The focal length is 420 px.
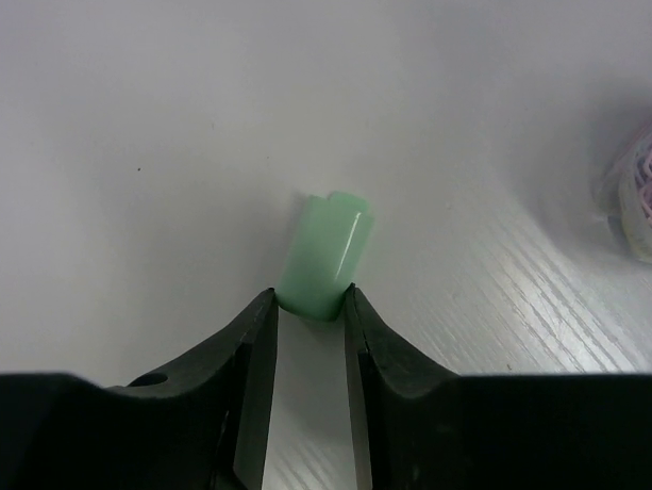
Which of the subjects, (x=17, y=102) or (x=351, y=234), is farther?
(x=17, y=102)

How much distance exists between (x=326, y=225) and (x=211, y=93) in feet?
0.24

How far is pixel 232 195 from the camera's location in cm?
15.9

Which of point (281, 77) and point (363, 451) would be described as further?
point (281, 77)

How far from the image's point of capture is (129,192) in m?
0.17

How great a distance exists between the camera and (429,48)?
153 millimetres

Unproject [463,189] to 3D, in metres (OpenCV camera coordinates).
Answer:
(0.048, -0.020, 0.147)

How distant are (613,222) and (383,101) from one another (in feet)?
0.29

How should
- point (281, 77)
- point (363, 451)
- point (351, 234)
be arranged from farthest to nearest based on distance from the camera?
point (281, 77) > point (351, 234) > point (363, 451)

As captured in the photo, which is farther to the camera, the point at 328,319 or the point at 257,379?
the point at 328,319

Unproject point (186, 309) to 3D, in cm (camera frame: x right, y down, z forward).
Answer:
(-5.2, 2.4, 15.7)

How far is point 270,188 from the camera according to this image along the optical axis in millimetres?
157

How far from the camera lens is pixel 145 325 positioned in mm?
159

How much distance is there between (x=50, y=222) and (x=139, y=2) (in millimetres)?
97

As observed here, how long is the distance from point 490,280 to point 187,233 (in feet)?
0.36

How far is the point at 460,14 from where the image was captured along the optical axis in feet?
0.50

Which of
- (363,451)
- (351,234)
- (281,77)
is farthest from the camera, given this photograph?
(281,77)

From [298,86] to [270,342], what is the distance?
0.10 m

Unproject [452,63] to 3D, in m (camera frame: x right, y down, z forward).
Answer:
(0.046, -0.066, 0.151)

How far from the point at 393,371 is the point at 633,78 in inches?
5.43

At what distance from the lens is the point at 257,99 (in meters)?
0.16

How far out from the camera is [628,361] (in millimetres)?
134

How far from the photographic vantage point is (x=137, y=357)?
159mm
